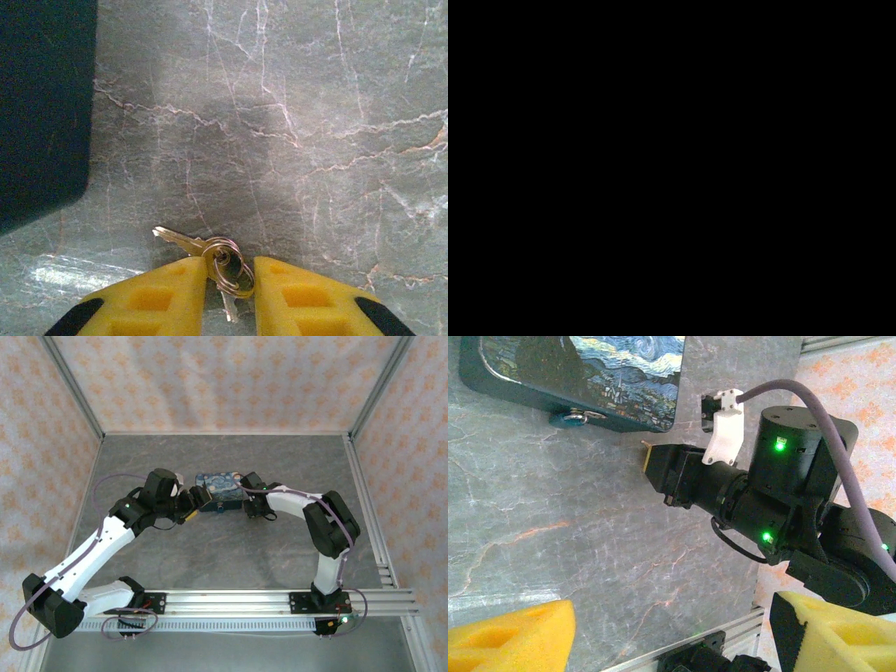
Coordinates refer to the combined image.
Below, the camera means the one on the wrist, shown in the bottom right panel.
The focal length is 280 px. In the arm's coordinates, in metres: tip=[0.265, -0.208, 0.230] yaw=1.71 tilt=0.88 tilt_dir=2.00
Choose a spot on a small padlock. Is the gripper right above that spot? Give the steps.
Small padlock: pixel (574, 417)
Going straight down, the gripper lands at: (481, 511)
Offset right in the picture ≈ 0.074 m
Offset up in the picture ≈ 0.079 m
Picture right, in the arm's axes = (cos(yaw), sin(yaw)) = (cos(1.71), sin(1.71)) = (-0.139, 0.990)
Picture up, in the arm's axes = (-sin(yaw), cos(yaw)) = (-0.990, -0.139)
Move = offset right × picture right + offset up × picture up = 0.074 × (-0.139, 0.990) + 0.079 × (-0.990, -0.139) = (-0.088, 0.062) m
Goal = tip + move = (0.265, -0.208) + (-0.088, 0.062) = (0.177, -0.146) m
Length of the move = √((-0.088)² + 0.062²) = 0.108 m
Lined up (within 0.02 m)? 0.108 ≥ 0.02, so no
